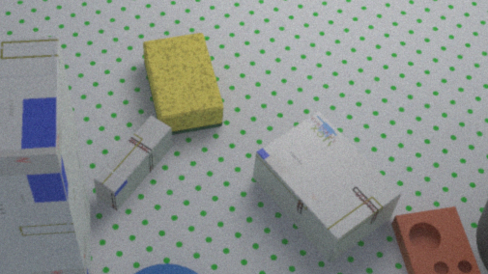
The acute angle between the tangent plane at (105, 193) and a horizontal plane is 89°.
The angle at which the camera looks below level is 57°.
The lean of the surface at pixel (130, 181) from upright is 1°.
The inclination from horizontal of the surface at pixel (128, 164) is 0°.
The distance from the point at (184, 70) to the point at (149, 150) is 0.101 m.
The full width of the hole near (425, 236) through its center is 0.030 m.
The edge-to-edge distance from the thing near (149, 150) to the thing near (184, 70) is 0.005 m.
